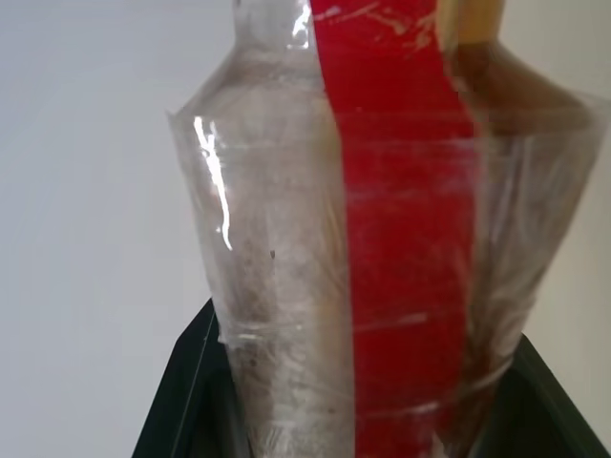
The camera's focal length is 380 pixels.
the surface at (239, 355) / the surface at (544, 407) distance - 5 centimetres
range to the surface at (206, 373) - 6 centimetres
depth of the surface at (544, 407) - 6 centimetres
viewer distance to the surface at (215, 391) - 6 centimetres
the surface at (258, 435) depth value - 7 centimetres
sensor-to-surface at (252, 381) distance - 7 centimetres
